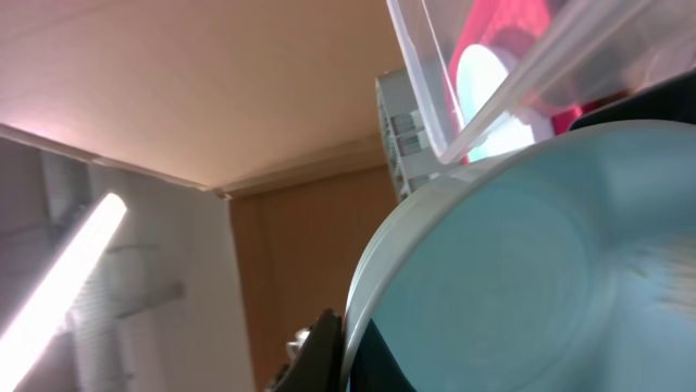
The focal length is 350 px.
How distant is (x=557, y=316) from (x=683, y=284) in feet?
0.12

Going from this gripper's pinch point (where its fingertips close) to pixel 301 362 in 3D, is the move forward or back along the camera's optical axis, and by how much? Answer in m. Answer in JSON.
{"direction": "back", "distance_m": 0.031}

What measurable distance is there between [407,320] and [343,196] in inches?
44.79

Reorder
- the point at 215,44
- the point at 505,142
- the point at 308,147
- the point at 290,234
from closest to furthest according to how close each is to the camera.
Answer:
the point at 505,142, the point at 215,44, the point at 308,147, the point at 290,234

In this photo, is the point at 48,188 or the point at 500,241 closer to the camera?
the point at 500,241

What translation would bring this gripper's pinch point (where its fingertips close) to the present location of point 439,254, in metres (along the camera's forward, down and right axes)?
(0.026, -0.015, 0.033)

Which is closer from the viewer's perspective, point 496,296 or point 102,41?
point 496,296

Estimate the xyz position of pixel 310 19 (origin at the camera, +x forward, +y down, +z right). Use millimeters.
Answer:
(551, -276, -54)

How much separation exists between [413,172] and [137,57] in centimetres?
46.9

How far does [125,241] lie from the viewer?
1920mm

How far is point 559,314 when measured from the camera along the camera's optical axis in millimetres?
124

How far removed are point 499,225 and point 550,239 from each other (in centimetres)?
1.9

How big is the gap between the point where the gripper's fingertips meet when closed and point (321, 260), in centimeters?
119.3

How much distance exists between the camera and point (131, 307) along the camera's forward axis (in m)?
1.91

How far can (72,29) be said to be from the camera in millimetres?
486

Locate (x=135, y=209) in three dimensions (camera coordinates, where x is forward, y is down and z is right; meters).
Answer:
(1.891, 0.077, -1.128)

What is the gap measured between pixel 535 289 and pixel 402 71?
17.37 inches

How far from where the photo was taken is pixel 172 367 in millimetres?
1884

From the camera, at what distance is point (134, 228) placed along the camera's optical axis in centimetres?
190.6

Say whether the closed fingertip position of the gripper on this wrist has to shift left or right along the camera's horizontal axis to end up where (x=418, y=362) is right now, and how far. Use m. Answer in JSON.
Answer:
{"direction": "right", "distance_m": 0.027}

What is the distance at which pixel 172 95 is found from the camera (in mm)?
665

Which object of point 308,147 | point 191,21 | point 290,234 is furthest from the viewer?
point 290,234

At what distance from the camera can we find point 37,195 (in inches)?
75.00

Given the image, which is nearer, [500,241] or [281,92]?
[500,241]

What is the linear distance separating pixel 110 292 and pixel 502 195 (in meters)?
2.29

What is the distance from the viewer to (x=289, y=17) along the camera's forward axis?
541mm

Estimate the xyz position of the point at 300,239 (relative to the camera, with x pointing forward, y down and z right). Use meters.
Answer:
(1.284, 0.159, -0.160)
